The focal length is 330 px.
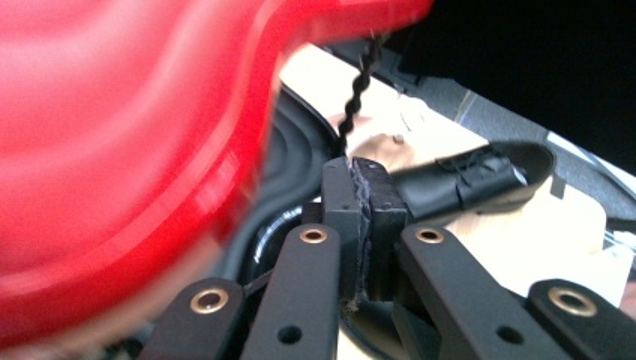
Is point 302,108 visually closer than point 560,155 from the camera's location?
Yes

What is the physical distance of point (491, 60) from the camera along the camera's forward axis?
4.053 ft

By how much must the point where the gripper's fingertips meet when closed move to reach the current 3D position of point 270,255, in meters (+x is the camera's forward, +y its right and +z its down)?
(0.173, -0.051, 0.064)

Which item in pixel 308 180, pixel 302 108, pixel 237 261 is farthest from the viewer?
pixel 302 108

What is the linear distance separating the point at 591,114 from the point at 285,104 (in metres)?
1.400

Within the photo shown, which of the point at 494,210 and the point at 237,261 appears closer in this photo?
the point at 237,261

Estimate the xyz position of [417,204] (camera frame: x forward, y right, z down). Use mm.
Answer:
(403, 123, 30)

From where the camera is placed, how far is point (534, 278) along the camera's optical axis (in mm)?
432

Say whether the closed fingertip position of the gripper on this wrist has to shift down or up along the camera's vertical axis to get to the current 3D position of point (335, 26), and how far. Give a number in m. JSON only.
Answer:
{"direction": "up", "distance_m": 0.070}

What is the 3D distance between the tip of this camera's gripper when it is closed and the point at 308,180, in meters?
0.214

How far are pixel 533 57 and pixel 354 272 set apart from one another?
1393mm

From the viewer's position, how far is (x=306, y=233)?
7.5cm

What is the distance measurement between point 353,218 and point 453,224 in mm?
425

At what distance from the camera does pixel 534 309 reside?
5.7 centimetres

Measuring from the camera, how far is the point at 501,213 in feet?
1.567

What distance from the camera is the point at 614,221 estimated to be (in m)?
1.369

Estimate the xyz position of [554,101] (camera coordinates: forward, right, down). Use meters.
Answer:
(1.251, 0.914, -0.306)

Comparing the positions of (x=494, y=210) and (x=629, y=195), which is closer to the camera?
(x=494, y=210)

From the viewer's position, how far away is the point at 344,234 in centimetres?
8.0

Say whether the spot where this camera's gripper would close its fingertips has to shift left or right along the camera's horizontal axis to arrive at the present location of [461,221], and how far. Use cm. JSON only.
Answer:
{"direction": "right", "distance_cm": 19.4}

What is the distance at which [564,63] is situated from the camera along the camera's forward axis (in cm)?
112.3

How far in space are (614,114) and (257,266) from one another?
1505mm

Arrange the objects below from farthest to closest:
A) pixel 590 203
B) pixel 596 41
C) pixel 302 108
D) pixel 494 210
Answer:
pixel 596 41 > pixel 590 203 > pixel 494 210 > pixel 302 108

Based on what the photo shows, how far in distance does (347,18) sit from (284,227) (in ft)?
0.647

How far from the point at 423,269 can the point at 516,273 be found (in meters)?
0.455

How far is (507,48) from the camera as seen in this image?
1.172 meters

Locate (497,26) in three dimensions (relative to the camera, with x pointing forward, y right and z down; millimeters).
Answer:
(1134, 628, -541)
